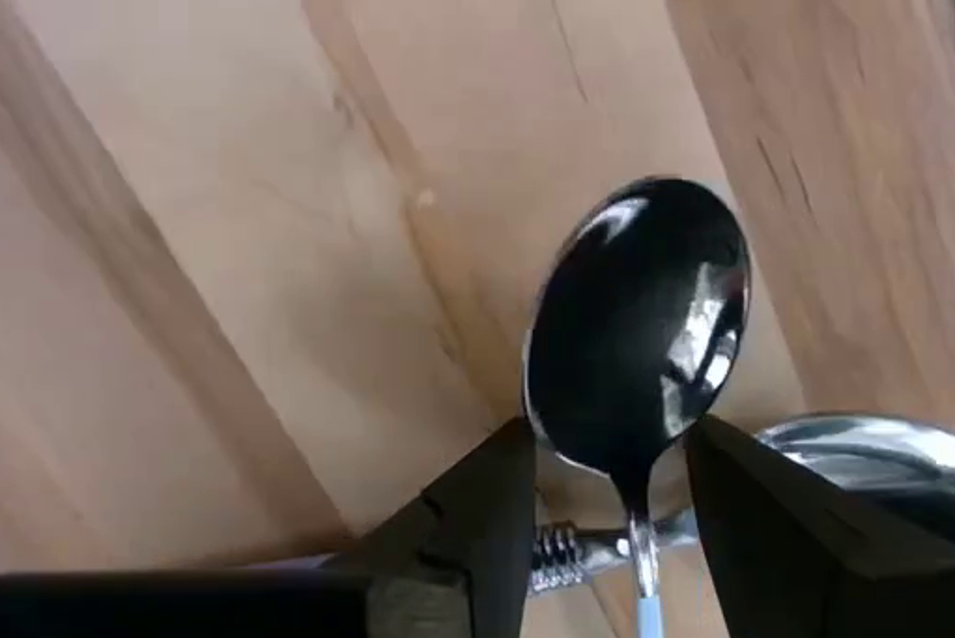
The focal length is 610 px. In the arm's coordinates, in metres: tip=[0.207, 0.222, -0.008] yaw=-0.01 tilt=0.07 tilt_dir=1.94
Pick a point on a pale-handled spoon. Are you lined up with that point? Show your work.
Pale-handled spoon: at (638, 358)
Where the gripper would land: (618, 442)
Offset right in the picture ~ 0.002 m
Offset up in the picture ~ 0.019 m
Picture right, in the arm's axes = (cos(yaw), sin(yaw)) = (cos(-0.01), sin(-0.01)) = (1.000, -0.010)
Picture up, in the arm's axes = (-sin(yaw), cos(yaw)) = (0.010, 1.000)
Move = offset right * picture right + offset up * picture up = 0.002 * (1.000, -0.010) + 0.019 * (0.010, 1.000) = (0.002, 0.019) m
New position = tip + move = (0.207, 0.222) + (0.002, 0.019) = (0.209, 0.241) m
Length of the move = sqrt(0.002**2 + 0.019**2) = 0.019 m
Lined up (within 0.02 m)? 0.019 < 0.02, so yes
